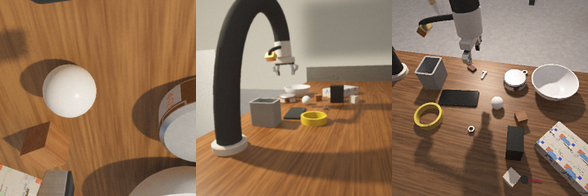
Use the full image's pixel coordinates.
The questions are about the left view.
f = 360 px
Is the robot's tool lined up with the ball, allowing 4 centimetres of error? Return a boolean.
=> false
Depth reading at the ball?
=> approximately 26.7 centimetres
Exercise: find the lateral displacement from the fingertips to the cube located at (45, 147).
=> left by 8.6 centimetres
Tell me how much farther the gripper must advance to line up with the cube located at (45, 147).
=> approximately 12.6 centimetres
